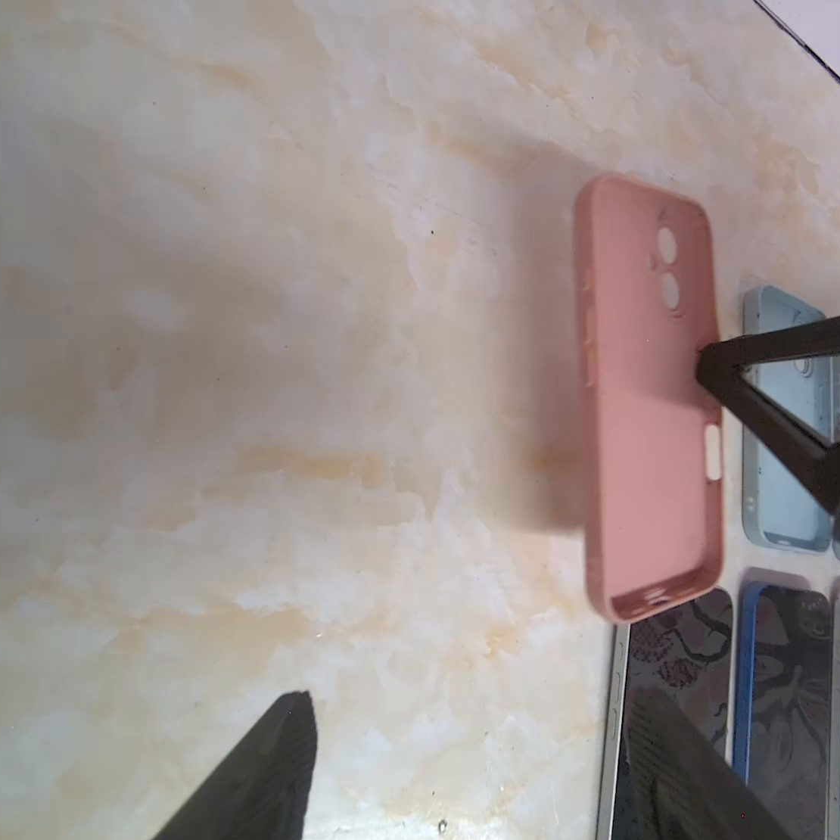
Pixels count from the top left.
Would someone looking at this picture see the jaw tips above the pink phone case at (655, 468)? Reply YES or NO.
NO.
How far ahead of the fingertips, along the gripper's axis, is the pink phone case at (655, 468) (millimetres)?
The pink phone case at (655, 468): 112 millimetres.
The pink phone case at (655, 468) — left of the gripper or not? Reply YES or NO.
NO
